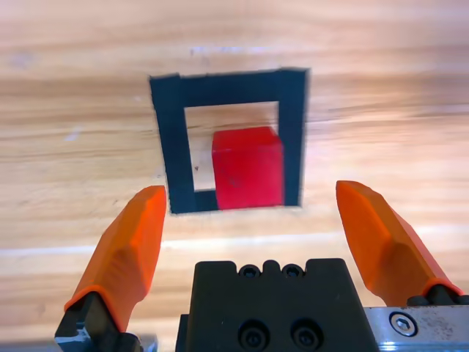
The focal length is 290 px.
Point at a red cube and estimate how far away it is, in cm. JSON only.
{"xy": [248, 177], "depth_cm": 16.9}
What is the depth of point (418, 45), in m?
0.18
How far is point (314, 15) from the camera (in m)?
0.17
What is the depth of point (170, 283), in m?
0.26
